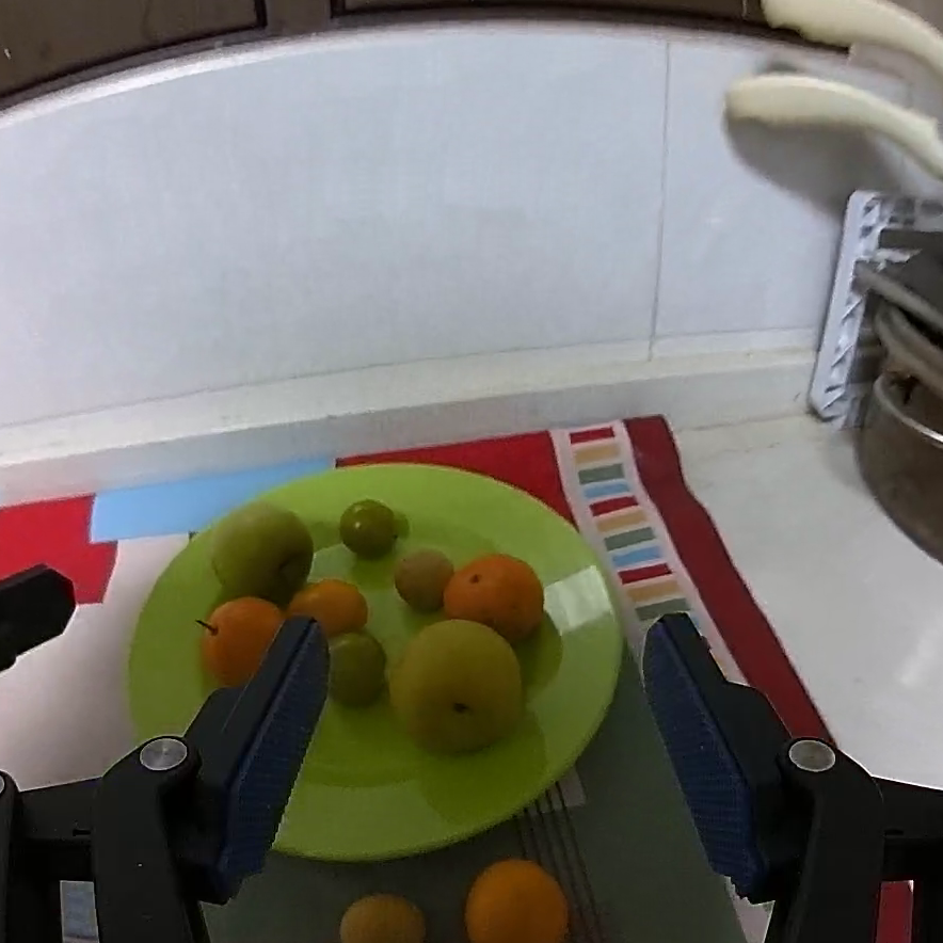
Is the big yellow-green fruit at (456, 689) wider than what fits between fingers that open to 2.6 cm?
yes
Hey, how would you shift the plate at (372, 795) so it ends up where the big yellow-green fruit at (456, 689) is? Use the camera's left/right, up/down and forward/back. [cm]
3.1 cm to the right, 4.3 cm up, 0.4 cm forward
